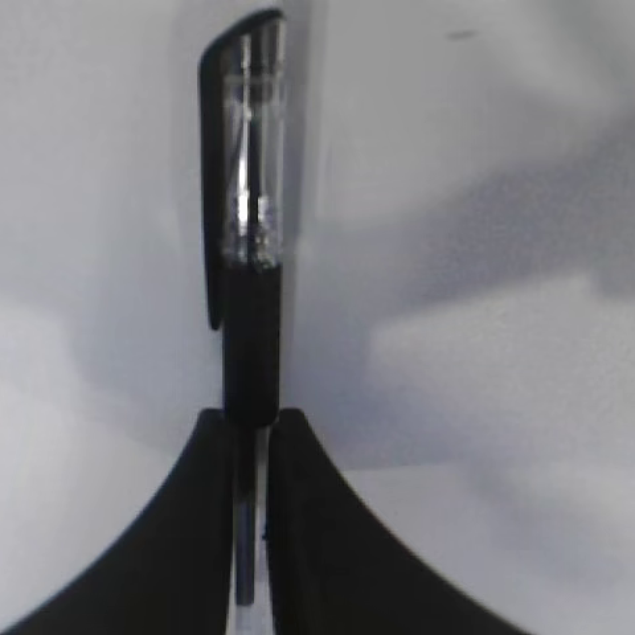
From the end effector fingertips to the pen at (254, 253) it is 0.036 meters.
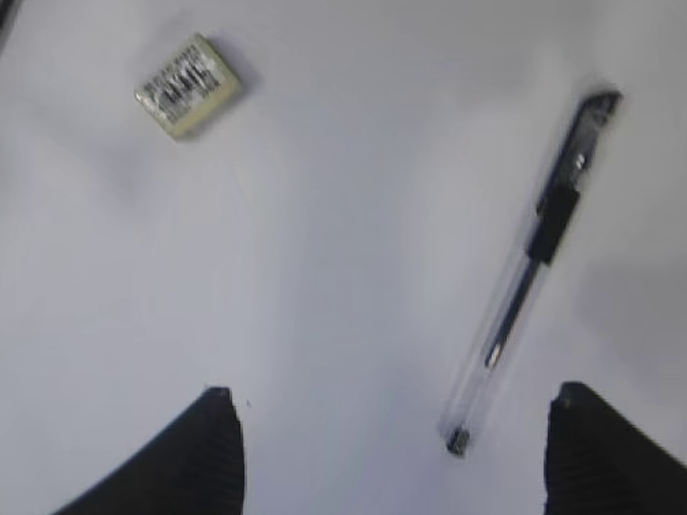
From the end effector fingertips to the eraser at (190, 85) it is 0.167 meters.
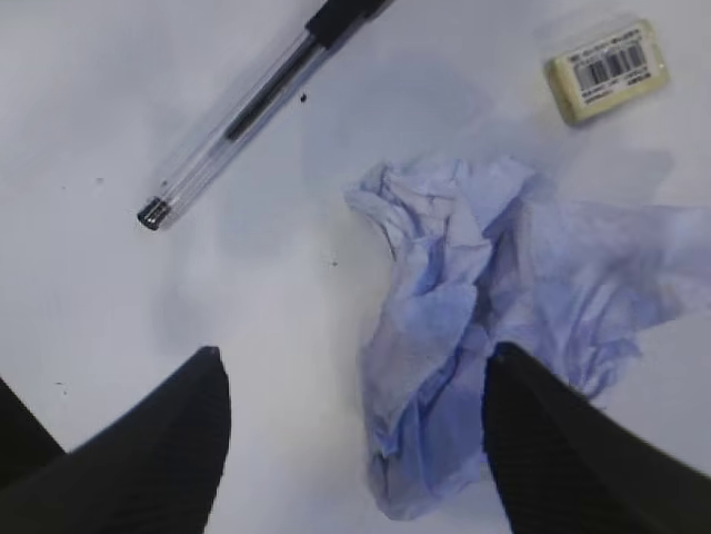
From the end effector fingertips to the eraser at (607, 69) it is 0.127 meters.
